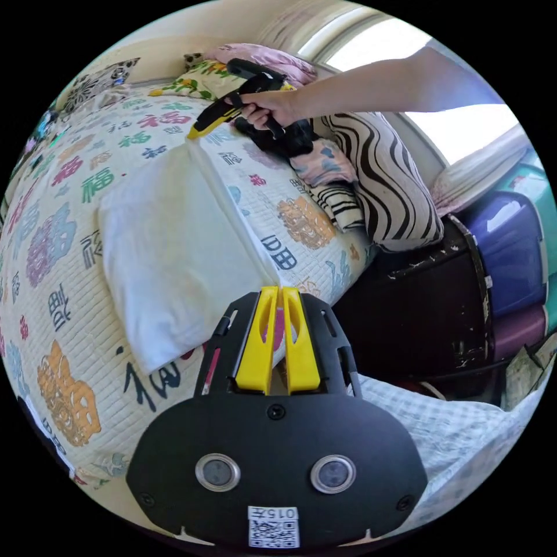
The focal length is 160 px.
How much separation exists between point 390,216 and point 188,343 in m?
0.654

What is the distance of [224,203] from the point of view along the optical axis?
339mm

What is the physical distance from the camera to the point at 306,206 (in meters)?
0.501

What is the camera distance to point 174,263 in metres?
0.250

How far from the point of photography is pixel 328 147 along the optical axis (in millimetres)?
518

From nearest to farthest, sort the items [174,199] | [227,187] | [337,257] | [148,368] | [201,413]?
1. [201,413]
2. [148,368]
3. [174,199]
4. [227,187]
5. [337,257]

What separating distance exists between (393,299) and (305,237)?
47.4 centimetres

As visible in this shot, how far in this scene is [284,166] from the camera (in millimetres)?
537

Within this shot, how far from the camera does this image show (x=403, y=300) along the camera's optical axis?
0.562 meters

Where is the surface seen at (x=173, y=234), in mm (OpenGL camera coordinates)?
(-210, 96, -269)

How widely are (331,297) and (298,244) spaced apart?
172 millimetres

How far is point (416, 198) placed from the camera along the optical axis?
0.410m

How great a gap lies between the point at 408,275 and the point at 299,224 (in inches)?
18.99

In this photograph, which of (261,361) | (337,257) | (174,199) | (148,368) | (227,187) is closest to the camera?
(261,361)

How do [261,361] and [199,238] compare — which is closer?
[261,361]

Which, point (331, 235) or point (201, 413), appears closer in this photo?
point (201, 413)

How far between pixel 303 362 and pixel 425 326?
0.757 meters

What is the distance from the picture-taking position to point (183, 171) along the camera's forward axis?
1.045 ft

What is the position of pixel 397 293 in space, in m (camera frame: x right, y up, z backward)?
(0.479, -0.040, -0.578)

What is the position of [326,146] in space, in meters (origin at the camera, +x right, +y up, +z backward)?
(0.188, 0.567, -0.519)

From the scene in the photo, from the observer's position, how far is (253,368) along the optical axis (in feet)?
0.218

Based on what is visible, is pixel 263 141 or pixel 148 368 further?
pixel 263 141

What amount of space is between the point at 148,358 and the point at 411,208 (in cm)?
78.4
